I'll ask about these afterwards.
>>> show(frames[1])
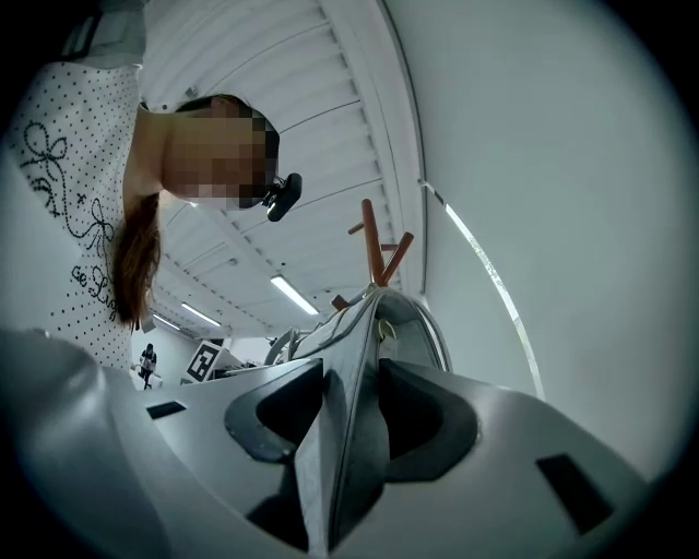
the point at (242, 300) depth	3.11 metres
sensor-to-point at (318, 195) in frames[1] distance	1.56 metres
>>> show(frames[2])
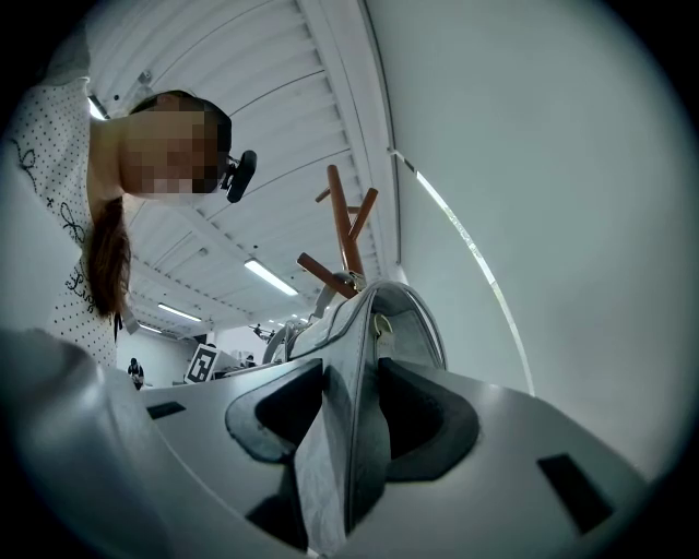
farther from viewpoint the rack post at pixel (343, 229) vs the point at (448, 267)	the point at (448, 267)
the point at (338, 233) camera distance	0.30 metres
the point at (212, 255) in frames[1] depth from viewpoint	2.09 metres
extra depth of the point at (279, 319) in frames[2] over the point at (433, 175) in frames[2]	3.66 metres
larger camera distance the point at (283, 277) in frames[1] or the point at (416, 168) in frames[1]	the point at (283, 277) in frames[1]
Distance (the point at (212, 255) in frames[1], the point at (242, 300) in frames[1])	1.31 metres
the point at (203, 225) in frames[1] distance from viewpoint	1.69 metres
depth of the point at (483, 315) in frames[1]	0.70 metres
